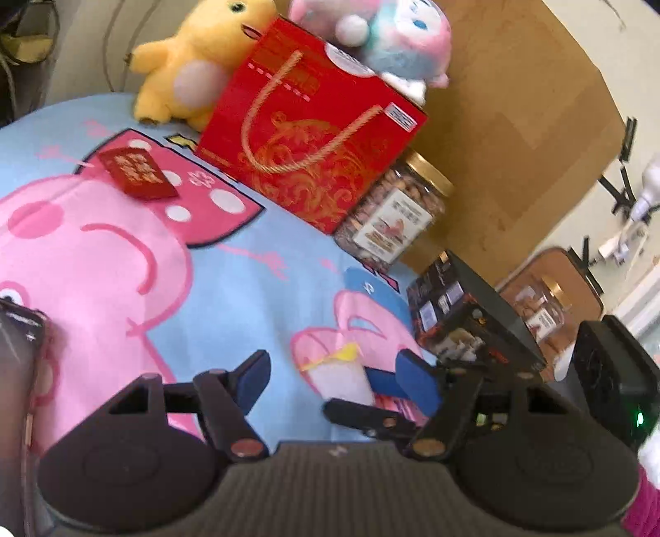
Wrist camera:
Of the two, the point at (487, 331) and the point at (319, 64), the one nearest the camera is the point at (319, 64).
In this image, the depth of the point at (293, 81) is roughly 27.7 centimetres.
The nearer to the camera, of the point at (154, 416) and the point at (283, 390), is the point at (154, 416).
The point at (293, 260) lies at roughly 29.2 centimetres from the camera.
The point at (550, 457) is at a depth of 4.7 centimetres.
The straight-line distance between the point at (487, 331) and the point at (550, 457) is 30.4 centimetres.
